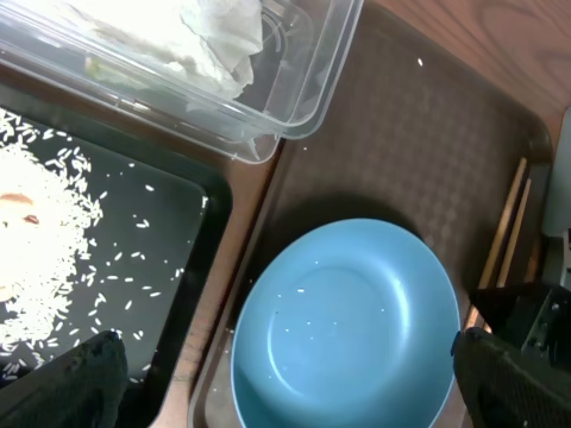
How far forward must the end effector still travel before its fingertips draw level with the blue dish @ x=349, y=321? 19.2 cm
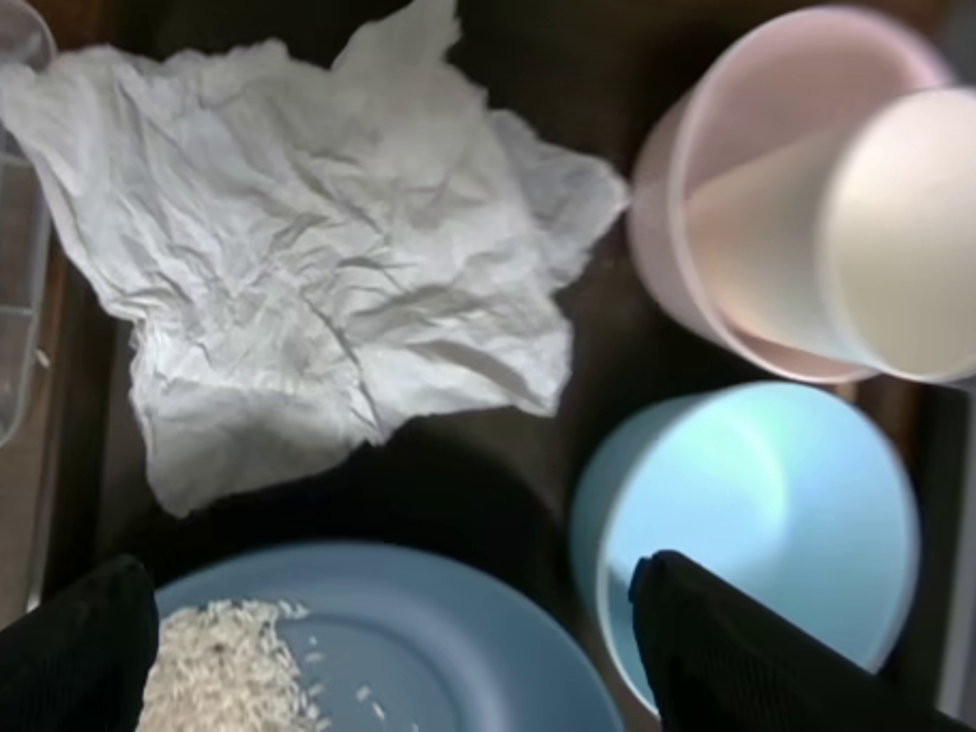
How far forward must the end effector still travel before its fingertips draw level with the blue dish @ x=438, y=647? 10.3 cm
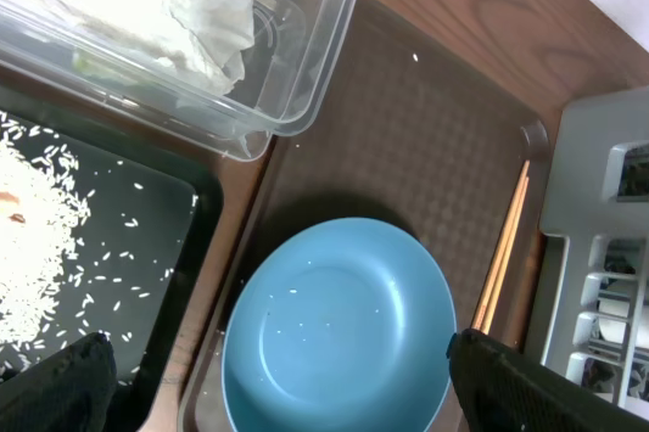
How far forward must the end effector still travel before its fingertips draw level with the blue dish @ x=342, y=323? 19.3 cm
